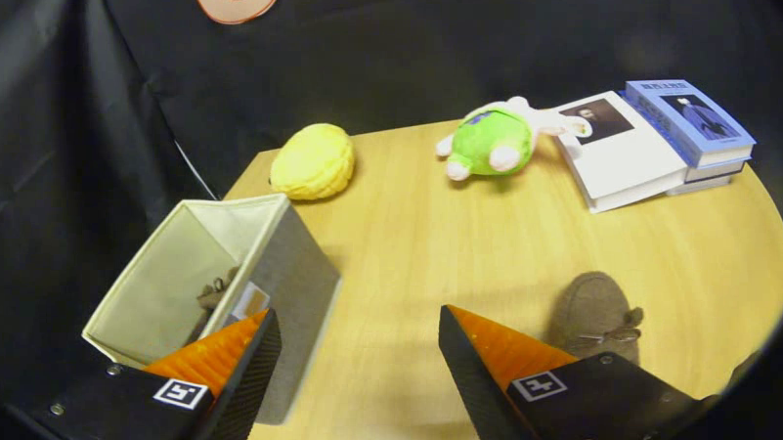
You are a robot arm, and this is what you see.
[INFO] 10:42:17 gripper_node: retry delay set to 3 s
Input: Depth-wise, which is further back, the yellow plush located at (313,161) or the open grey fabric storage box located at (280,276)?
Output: Of the yellow plush located at (313,161) and the open grey fabric storage box located at (280,276), the one with the larger depth is the yellow plush.
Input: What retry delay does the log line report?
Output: 3 s
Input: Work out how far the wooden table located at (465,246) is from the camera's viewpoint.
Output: The camera sees the wooden table located at (465,246) at a depth of 15.5 in.
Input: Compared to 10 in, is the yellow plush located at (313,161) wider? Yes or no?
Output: no
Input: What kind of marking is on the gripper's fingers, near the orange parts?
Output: Each finger has a small black-and-white square marker on it.
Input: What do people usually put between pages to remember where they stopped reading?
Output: A bookmark
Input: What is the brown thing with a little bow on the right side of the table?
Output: It is a brown shoe, like a moccasin or loafer.
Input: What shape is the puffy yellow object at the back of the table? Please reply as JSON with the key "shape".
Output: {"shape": "rounded"}
